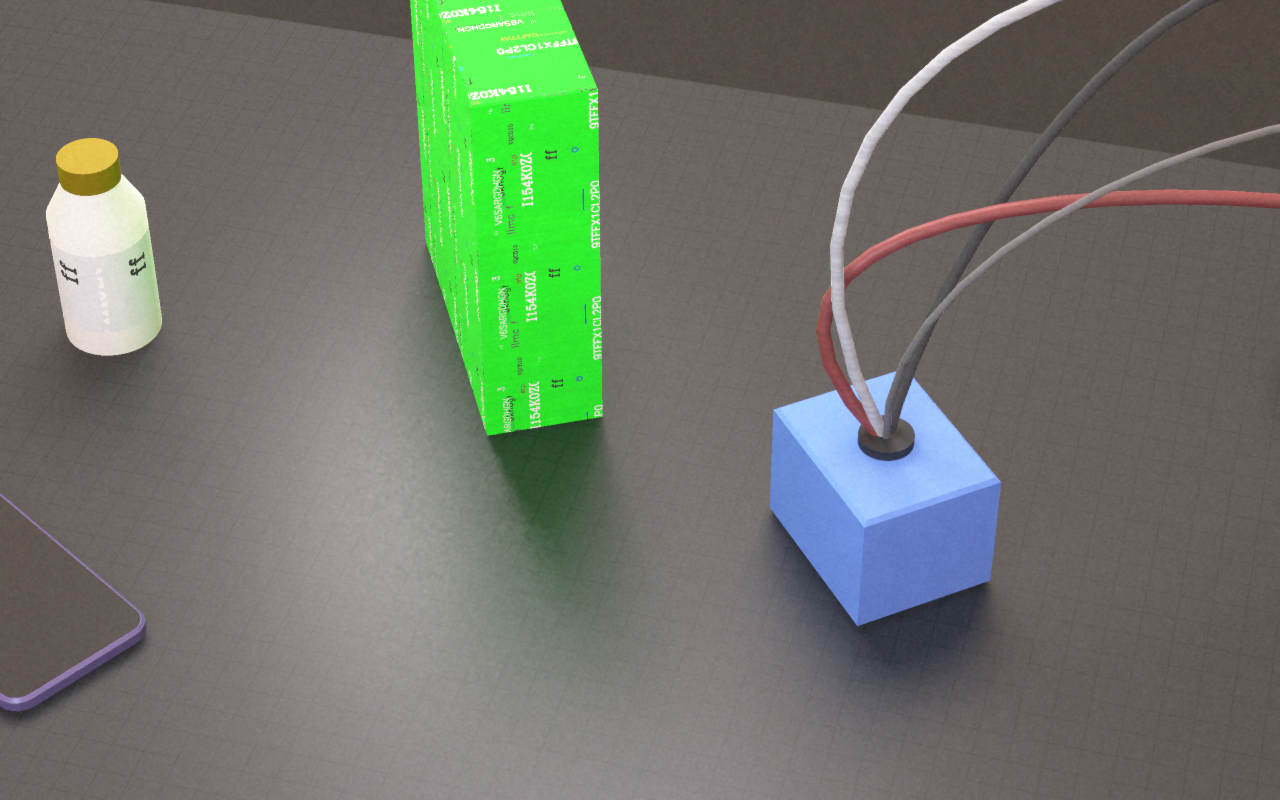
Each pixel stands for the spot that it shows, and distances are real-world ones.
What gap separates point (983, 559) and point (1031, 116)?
5.168ft

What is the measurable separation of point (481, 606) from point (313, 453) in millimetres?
135

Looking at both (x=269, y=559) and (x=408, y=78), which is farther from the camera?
(x=408, y=78)

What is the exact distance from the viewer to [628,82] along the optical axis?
158.5 cm

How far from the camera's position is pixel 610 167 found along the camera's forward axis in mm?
1523

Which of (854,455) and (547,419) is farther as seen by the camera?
(547,419)

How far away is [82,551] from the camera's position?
1.29m

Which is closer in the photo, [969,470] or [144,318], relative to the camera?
[969,470]

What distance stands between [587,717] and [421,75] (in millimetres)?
351

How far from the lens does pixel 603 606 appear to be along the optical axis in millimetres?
1266

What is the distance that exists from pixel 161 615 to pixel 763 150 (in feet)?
1.50

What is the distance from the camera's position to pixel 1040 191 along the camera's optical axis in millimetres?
1505

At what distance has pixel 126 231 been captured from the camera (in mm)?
1360

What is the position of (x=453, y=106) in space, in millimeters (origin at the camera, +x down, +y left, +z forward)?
(-135, 86, 1282)

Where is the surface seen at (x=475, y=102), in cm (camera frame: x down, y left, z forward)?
(-13.1, 7.3, 123.0)

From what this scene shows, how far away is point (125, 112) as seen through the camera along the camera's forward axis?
1.56m

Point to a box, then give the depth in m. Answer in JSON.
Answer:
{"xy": [513, 203], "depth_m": 1.268}

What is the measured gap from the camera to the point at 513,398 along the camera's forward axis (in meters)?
1.34
